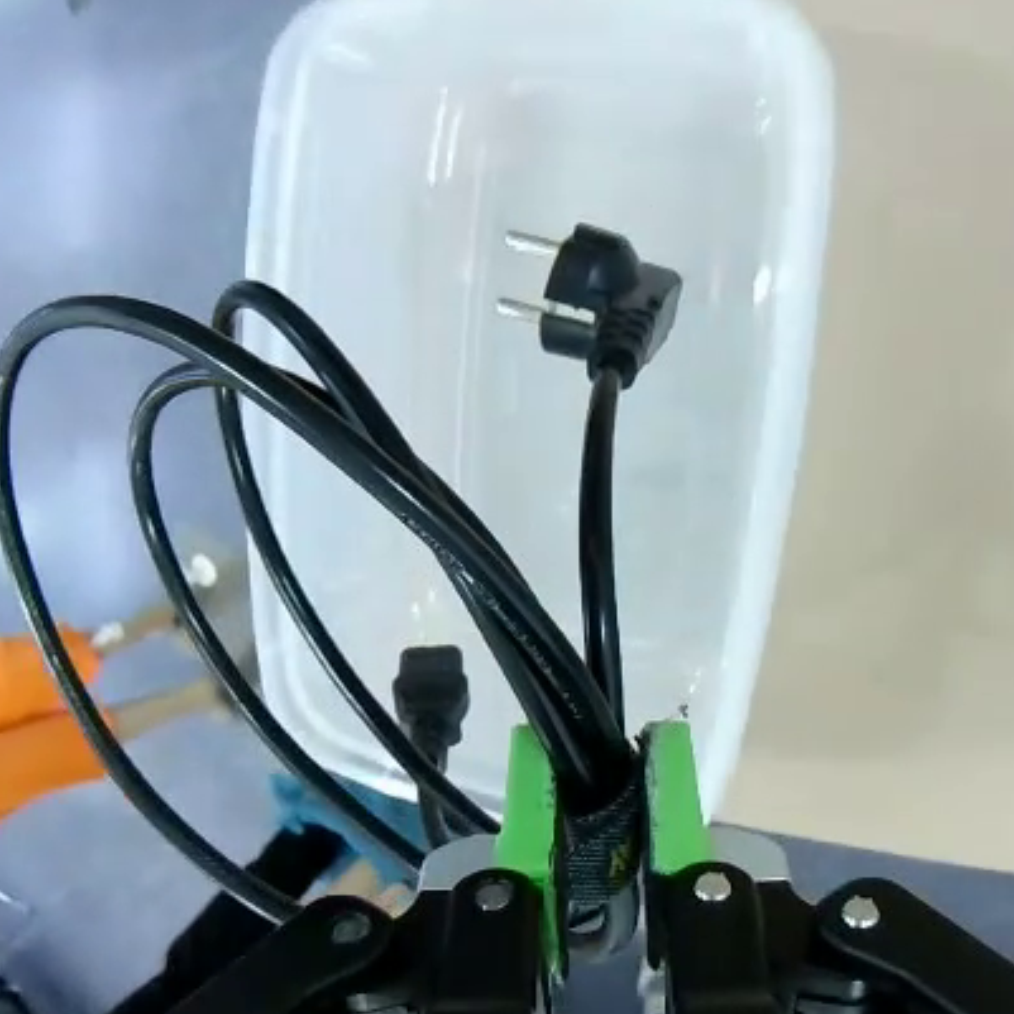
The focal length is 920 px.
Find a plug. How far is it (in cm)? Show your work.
Location: (605, 314)
Edge pixels: (548, 349), (618, 234)
Size in pixels = √((618 - 548)² + (349 - 234)²) = 135 px
Physical size ≈ 3.4 cm
Distance = focal length · physical size / size in pixels = 920 · 3.4 / 135 = 23.2 cm
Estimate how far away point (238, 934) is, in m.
1.38
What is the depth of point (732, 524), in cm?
41.8
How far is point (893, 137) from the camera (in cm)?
35.1
